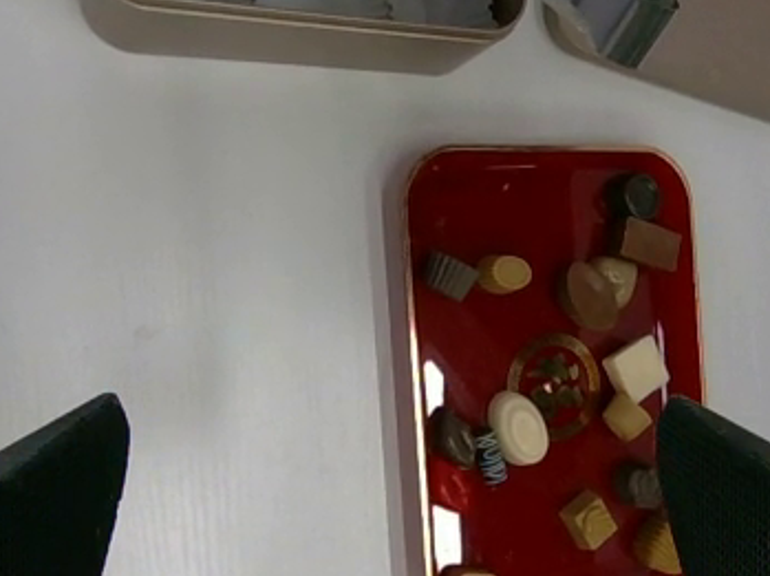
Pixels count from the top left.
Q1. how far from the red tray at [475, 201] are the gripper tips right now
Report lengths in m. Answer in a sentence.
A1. The red tray at [475, 201] sits 0.292 m from the gripper's fingertips.

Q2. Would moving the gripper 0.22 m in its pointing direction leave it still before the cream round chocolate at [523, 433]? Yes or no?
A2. No.

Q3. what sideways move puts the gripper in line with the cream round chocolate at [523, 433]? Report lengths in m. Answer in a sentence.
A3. Taken left-right from the claw, the cream round chocolate at [523, 433] is located 0.060 m to the right.

